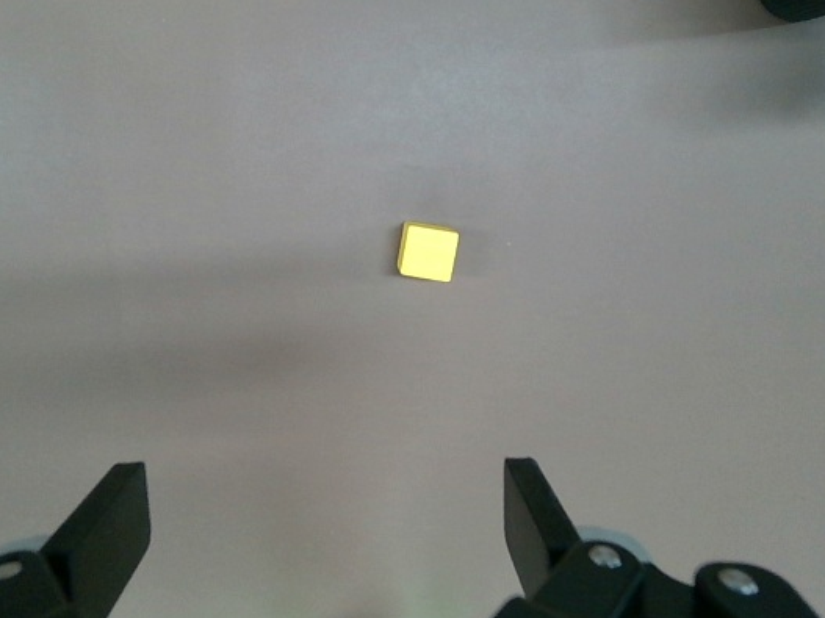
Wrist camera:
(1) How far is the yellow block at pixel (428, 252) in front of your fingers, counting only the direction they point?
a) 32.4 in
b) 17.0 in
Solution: b)
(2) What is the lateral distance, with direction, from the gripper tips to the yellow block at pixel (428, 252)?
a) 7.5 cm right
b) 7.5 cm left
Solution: a)
